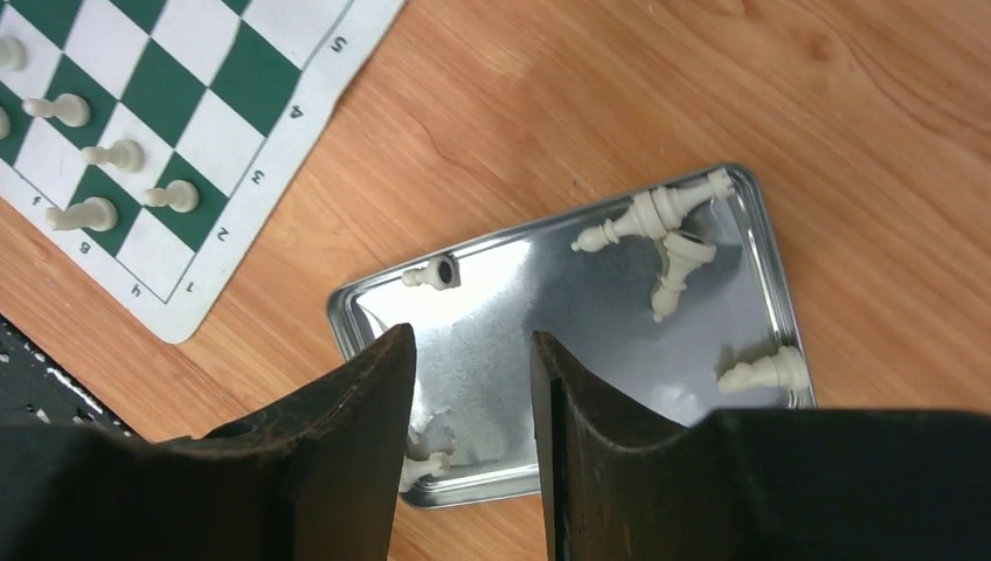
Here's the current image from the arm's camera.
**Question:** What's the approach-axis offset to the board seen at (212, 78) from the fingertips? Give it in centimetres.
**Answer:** 14 cm

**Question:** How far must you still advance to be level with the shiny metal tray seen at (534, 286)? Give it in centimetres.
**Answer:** 6 cm

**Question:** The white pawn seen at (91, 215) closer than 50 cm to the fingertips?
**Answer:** yes

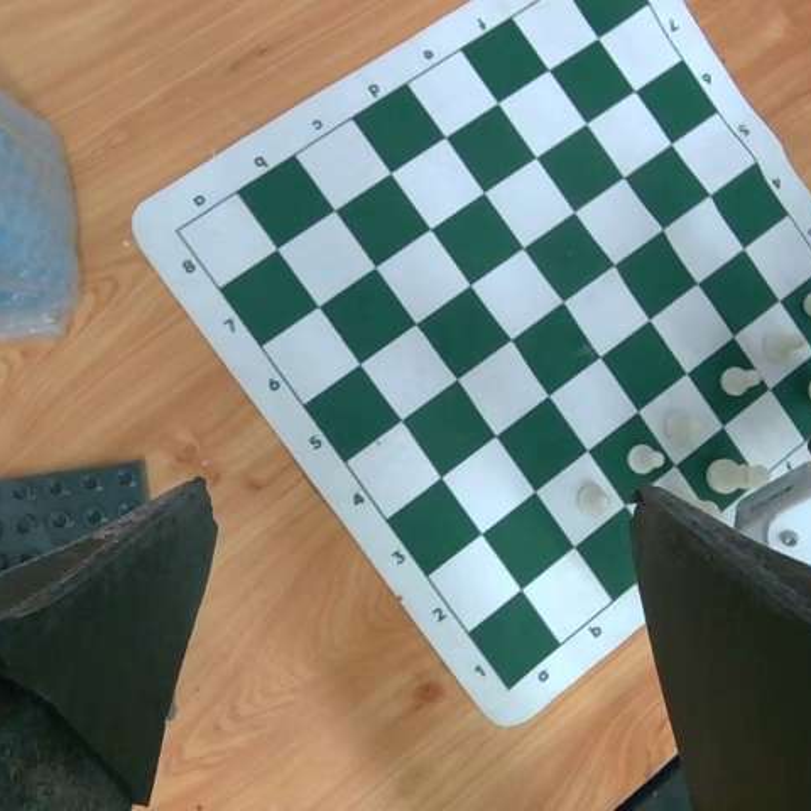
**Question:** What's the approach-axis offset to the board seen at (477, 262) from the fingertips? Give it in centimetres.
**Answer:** 23 cm

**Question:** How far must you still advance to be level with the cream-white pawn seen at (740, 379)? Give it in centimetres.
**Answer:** 19 cm

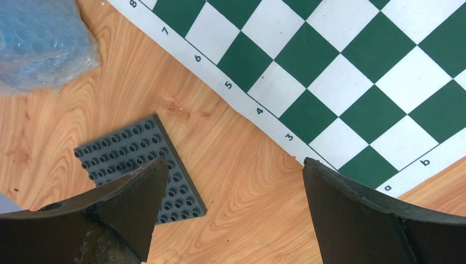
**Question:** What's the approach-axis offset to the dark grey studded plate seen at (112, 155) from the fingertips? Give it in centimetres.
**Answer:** 7 cm

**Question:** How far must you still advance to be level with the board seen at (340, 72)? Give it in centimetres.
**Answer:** 8 cm

